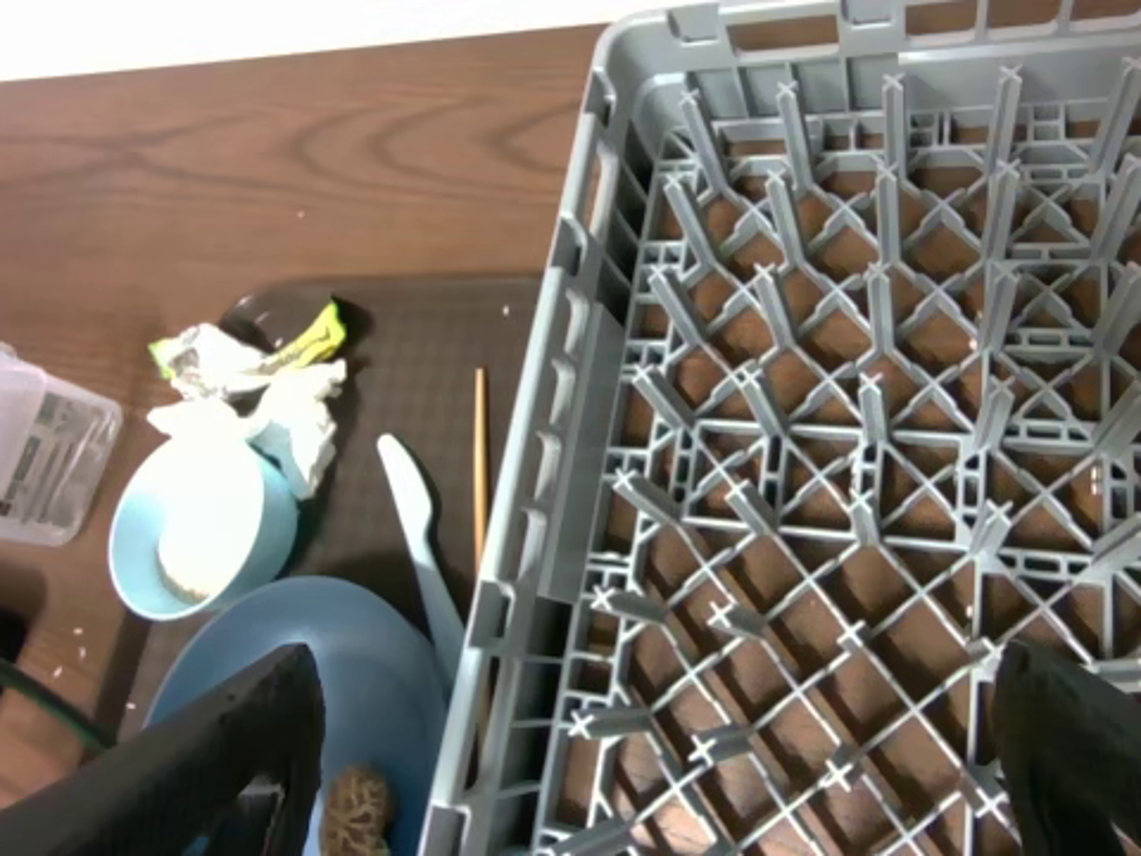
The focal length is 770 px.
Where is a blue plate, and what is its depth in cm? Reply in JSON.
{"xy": [376, 666], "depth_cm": 44.9}
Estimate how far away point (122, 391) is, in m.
0.600
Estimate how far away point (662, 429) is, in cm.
44.2
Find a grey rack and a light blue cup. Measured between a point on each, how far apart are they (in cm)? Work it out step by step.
Grey rack: at (999, 400), depth ≈ 32.2 cm
Light blue cup: at (203, 474), depth ≈ 51.3 cm
Offset in the image plane ≈ 45.0 cm
Depth offset = 51.3 - 32.2 = 19.1 cm
Straight-line distance = √(offset in the image plane² + depth offset²) = √(45.0² + 19.1²) = 48.9 cm
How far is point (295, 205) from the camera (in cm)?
61.0
